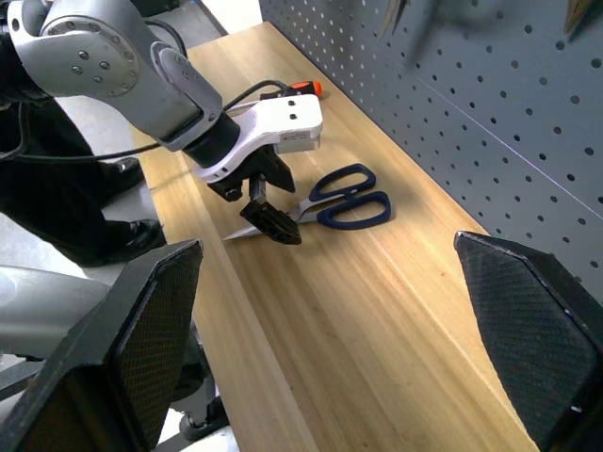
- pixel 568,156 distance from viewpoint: 25.0 cm
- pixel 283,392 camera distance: 30.1 cm
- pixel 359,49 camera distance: 43.8 cm
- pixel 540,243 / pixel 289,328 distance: 22.3 cm
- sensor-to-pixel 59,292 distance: 39.4 cm
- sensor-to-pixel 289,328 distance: 33.4 cm
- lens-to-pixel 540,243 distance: 30.5 cm
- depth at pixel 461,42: 29.2 cm
